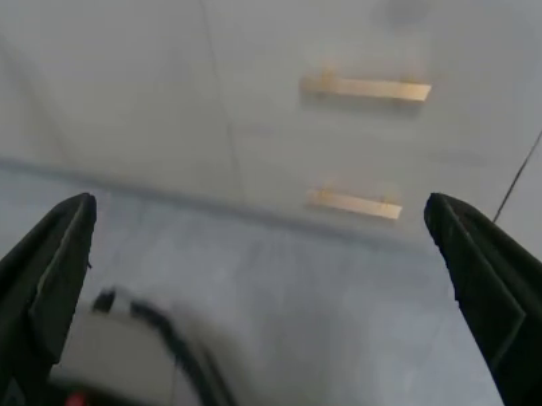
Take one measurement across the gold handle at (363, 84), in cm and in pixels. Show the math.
Actual size ≈ 14.8 cm
Edge pixels: (301, 80), (429, 90)
Size in pixels = sqrt((429 - 301)^2 + (90 - 80)^2) = 128 px
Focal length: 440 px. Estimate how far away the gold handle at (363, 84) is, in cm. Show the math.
Distance from the camera = focal length * actual size / size in pixels = 440 * 14.8 / 128 = 50.9 cm
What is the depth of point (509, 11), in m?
0.407
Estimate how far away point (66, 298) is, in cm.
11.1
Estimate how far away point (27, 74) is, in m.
0.763
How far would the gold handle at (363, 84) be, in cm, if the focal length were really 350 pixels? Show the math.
Distance from the camera = focal length * actual size / size in pixels = 350 * 14.8 / 128 = 40.5 cm
